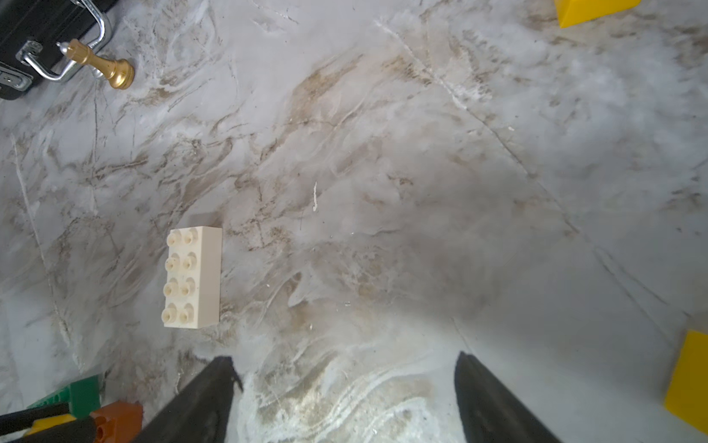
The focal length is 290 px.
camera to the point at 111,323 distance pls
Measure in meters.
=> Looks like 0.249 m.
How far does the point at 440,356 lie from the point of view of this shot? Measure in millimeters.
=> Somewhere near 155 mm.
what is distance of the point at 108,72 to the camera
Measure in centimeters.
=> Maybe 26.5 cm.
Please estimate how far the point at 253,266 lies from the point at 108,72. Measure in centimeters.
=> Around 24.2 cm.
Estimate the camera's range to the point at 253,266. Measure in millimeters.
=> Close to 203 mm.
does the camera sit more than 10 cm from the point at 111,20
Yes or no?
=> Yes
